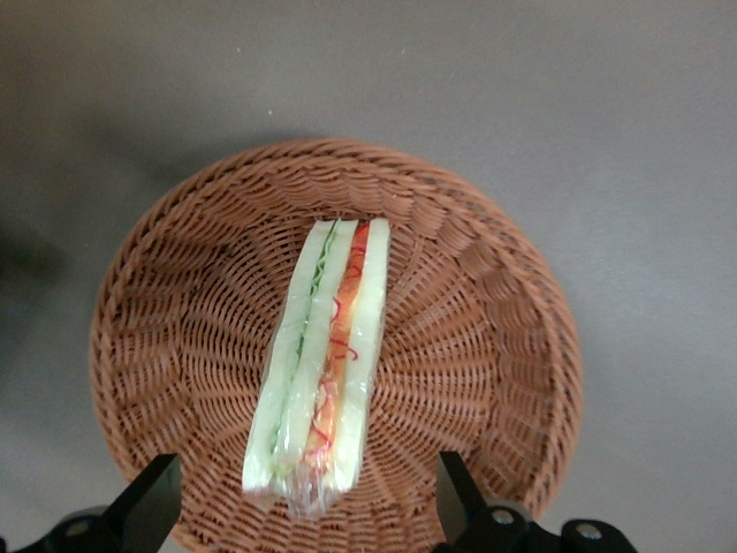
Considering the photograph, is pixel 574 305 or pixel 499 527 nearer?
pixel 499 527

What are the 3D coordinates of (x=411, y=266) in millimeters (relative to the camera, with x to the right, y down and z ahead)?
(25, -10, 278)

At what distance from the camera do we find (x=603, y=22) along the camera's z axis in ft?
0.85

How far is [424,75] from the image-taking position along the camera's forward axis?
27.3 cm

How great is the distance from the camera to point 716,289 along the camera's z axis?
11.08 inches

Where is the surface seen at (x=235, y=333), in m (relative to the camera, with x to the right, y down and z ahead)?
(-0.088, 0.033, 0.289)

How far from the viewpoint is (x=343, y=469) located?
18.5 centimetres

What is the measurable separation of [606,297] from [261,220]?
0.23 m

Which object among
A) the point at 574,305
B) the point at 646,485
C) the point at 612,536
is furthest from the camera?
the point at 646,485

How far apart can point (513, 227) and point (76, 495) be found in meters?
0.38

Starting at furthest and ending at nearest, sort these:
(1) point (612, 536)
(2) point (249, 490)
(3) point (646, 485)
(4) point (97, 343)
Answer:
(3) point (646, 485), (4) point (97, 343), (2) point (249, 490), (1) point (612, 536)

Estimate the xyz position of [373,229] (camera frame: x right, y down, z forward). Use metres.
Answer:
(0.001, -0.029, 0.250)

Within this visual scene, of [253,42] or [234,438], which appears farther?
[234,438]

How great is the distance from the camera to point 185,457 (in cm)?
29.1

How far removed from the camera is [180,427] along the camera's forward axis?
0.29 metres

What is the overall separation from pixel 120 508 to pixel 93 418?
0.896 ft

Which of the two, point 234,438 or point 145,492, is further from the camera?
point 234,438

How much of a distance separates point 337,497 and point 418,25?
0.856 feet

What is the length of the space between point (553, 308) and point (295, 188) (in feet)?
0.52

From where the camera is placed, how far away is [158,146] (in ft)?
0.96

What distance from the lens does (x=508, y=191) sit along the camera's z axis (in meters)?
0.28

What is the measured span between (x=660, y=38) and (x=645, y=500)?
30.1cm

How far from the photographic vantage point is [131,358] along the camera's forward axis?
0.28 metres
